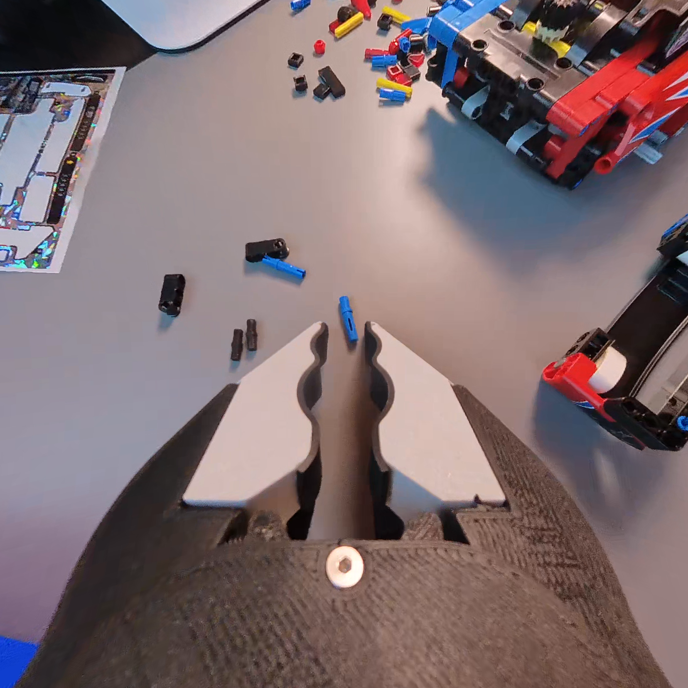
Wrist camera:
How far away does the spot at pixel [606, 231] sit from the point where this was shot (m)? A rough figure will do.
0.16 m

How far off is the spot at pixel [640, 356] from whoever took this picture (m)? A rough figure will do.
0.14 m

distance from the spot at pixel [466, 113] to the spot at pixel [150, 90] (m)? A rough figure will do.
0.21 m

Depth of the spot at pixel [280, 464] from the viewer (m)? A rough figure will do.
0.07 m

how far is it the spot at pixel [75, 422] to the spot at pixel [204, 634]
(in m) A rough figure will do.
0.16 m

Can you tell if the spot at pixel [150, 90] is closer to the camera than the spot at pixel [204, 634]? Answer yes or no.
no

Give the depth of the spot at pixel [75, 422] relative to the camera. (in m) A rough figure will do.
0.16 m

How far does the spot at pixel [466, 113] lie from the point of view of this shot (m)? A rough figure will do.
0.17 m

